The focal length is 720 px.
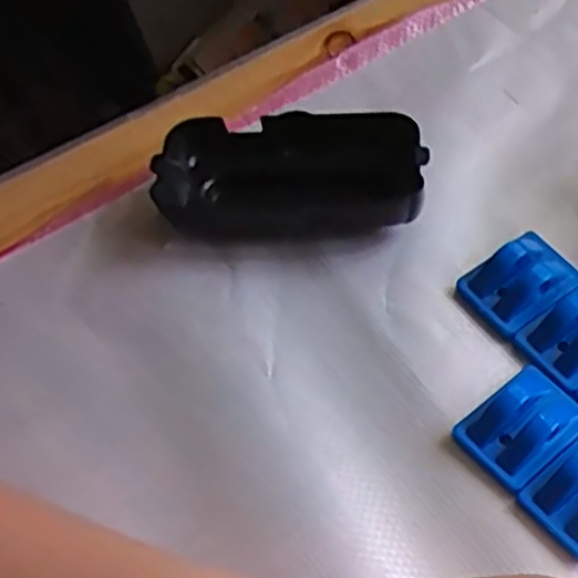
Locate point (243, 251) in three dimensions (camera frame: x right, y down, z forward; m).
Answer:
(-0.017, -0.014, 0.331)

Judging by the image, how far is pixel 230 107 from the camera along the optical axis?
0.396 m

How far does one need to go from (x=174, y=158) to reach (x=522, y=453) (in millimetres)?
200

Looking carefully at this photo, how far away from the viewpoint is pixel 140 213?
13.83 inches

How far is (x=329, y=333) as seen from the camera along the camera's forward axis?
0.978 feet

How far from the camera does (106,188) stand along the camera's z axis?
0.370 metres

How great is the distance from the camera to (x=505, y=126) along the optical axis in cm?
35.4

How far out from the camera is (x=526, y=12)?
403mm

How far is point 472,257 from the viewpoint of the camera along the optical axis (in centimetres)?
30.7

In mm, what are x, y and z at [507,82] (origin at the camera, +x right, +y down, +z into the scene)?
(112, -102, 374)

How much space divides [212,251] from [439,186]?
0.105 metres

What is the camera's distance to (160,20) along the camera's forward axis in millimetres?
1144

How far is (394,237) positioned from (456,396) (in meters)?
0.084

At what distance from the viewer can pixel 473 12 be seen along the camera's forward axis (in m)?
0.410

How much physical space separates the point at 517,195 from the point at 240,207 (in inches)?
4.86

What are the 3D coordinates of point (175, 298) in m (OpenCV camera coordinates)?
(-0.046, 0.007, 0.328)
